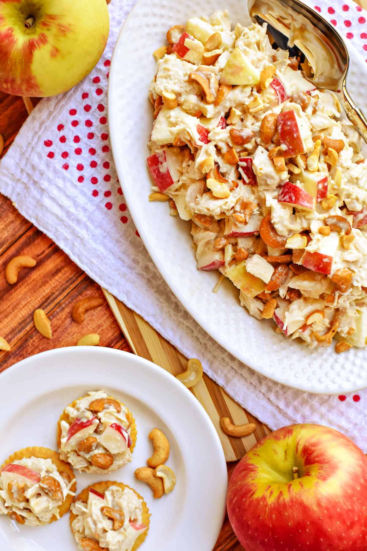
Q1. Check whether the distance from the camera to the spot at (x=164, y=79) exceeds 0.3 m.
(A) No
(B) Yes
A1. B

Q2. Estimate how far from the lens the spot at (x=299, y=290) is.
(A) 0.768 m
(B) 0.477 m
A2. B

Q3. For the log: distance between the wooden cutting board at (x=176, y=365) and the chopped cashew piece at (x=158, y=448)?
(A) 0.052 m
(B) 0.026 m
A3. A

